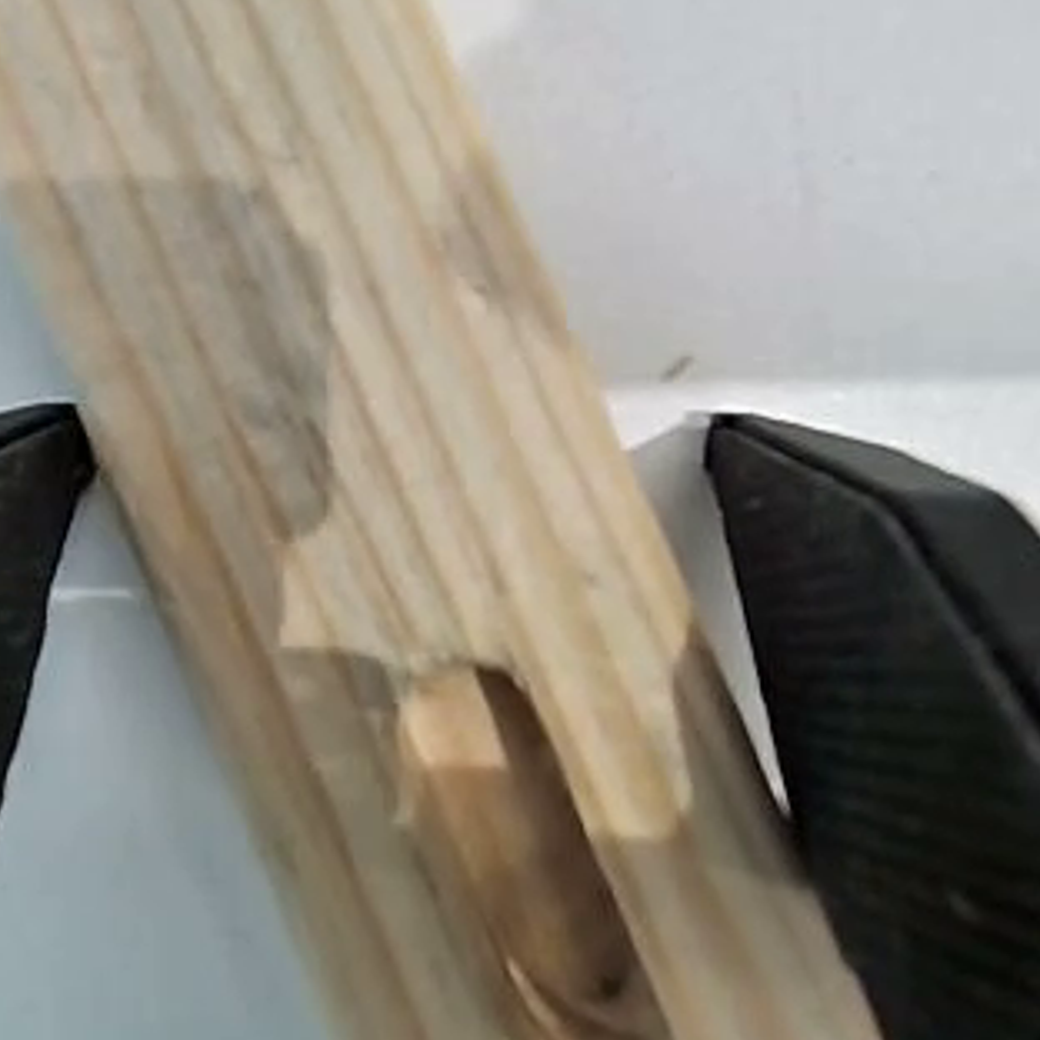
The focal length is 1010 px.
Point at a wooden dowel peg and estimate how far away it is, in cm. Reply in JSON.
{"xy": [541, 931], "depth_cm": 7.9}
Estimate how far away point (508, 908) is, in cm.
7.9
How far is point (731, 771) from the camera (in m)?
0.08
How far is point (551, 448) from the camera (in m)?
0.08
